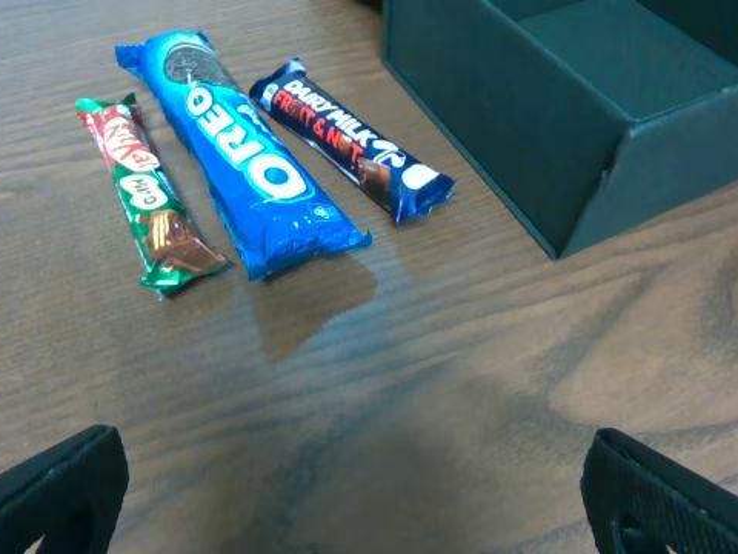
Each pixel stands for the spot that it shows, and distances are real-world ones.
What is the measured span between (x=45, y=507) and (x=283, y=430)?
129 millimetres

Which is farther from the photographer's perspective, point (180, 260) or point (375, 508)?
point (180, 260)

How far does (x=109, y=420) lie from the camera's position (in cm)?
19.7

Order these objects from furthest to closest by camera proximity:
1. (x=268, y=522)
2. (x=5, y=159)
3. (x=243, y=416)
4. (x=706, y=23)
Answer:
(x=706, y=23) > (x=5, y=159) > (x=243, y=416) > (x=268, y=522)

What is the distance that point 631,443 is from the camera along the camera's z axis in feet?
0.280

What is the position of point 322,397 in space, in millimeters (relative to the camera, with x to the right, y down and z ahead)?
(-19, 49, 204)

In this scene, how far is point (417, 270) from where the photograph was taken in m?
0.239

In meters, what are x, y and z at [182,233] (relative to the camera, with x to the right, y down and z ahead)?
(-0.085, -0.020, 0.222)

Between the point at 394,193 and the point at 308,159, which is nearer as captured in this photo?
the point at 394,193

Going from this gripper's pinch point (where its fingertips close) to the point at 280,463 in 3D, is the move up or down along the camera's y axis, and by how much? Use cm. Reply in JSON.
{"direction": "down", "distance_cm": 3.8}

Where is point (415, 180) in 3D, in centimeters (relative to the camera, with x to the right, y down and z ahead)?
(2.2, -4.5, 23.6)

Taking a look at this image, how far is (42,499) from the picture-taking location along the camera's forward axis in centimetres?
7.0

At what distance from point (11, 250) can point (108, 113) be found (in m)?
0.086

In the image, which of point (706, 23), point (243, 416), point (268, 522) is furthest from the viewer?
point (706, 23)

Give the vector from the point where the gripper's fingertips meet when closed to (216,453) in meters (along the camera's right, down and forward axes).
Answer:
(-0.055, 0.035, 0.096)

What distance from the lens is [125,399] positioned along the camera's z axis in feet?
0.663

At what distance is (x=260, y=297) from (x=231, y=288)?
0.015 metres

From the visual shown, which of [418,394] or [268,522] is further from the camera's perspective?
[418,394]

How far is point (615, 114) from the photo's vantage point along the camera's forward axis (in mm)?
182

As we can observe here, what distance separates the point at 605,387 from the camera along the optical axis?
208mm

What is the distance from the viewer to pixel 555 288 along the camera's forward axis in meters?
0.234

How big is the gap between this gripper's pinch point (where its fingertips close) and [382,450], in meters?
0.104

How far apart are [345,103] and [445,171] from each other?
0.081 m

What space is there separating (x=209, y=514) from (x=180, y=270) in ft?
0.331

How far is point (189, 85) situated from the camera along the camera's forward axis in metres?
0.250

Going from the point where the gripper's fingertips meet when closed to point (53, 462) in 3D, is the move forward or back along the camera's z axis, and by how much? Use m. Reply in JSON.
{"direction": "back", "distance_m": 0.021}

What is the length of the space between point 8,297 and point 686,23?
443 mm
